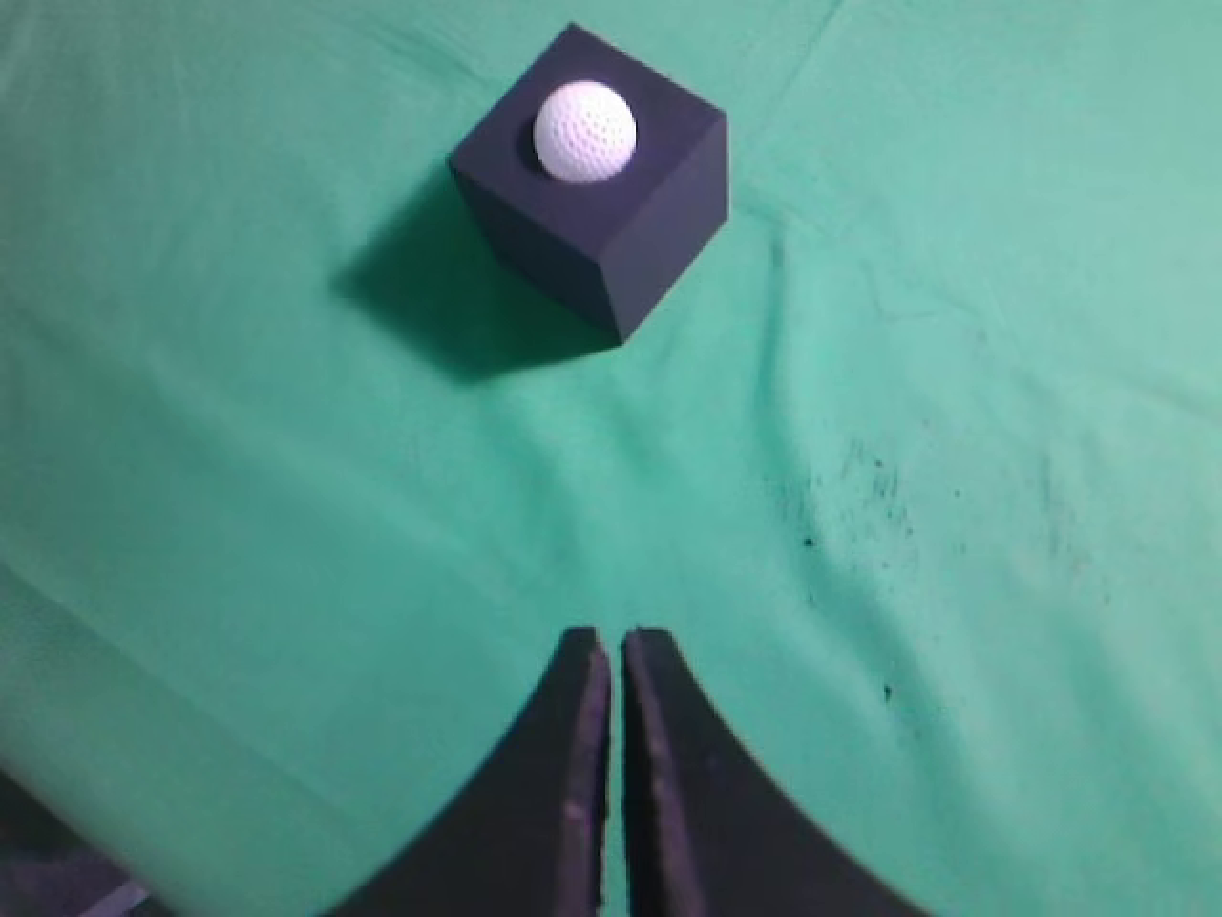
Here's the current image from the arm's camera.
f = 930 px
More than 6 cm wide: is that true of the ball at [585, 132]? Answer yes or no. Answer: no
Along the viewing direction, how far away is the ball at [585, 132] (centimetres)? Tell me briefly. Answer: Estimated at 35.6 cm.
